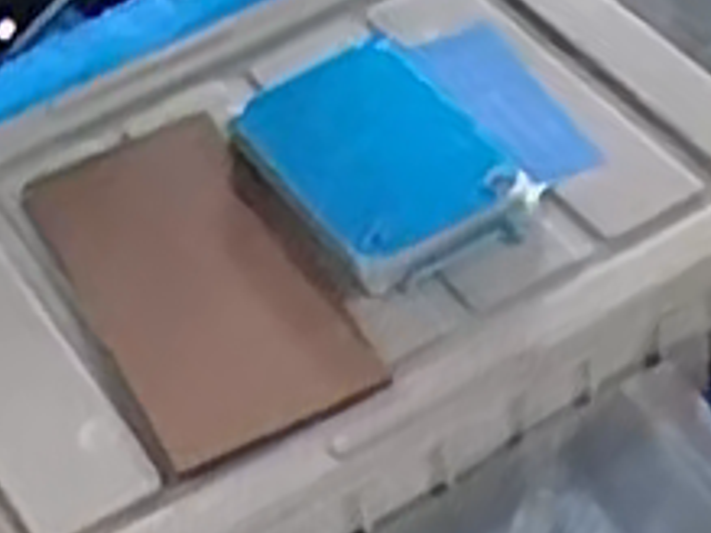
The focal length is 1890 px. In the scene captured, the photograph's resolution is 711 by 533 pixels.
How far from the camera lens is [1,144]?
0.670 meters

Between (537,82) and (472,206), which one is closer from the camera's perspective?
(472,206)

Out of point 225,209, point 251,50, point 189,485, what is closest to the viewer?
point 189,485

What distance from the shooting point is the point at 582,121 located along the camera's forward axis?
2.087 feet

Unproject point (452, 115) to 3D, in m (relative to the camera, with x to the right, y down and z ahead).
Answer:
(0.032, -0.050, 0.623)

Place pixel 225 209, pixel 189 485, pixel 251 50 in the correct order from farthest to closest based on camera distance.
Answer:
pixel 251 50 → pixel 225 209 → pixel 189 485

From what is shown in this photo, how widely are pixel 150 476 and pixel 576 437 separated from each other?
137 millimetres

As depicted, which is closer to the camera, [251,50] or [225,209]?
[225,209]

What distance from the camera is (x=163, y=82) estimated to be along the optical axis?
68.1 cm

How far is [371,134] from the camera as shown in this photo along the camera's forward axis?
628mm

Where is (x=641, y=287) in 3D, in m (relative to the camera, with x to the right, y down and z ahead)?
(0.088, 0.006, 0.575)

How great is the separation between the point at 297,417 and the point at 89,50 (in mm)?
211

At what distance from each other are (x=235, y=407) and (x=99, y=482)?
4.5cm

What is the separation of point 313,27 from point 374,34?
0.085 feet

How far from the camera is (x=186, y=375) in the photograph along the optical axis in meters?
0.575

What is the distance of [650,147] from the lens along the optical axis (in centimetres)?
62.3

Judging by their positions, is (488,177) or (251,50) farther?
(251,50)

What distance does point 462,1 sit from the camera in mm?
687

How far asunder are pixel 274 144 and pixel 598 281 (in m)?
0.125

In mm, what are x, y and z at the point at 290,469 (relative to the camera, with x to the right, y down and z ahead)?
(-18, 58, 542)

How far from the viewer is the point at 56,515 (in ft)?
1.797

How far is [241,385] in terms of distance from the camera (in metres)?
0.565

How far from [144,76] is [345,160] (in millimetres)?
102
